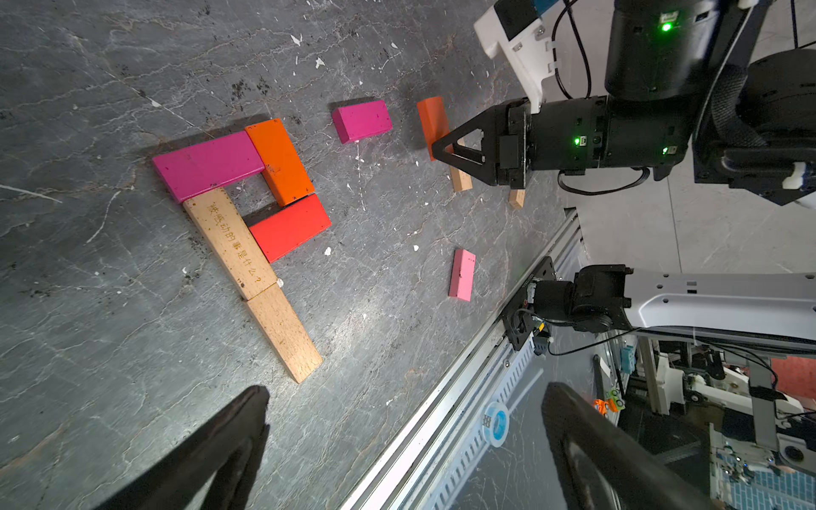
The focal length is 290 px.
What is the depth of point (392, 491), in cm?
29.0
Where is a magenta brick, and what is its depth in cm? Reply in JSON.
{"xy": [207, 166], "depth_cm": 19.1}
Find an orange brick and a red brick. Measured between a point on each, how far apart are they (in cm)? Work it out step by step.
Orange brick: pixel (281, 160), depth ≈ 22.3 cm
Red brick: pixel (289, 228), depth ≈ 22.3 cm
Difference in the image plane ≈ 4.9 cm
Depth difference = 22.3 - 22.3 = 0.0 cm
Straight-line distance = √(difference in the image plane² + depth difference²) = √(4.9² + 0.0²) = 4.9 cm
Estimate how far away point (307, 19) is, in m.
0.259
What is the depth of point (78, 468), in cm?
15.6
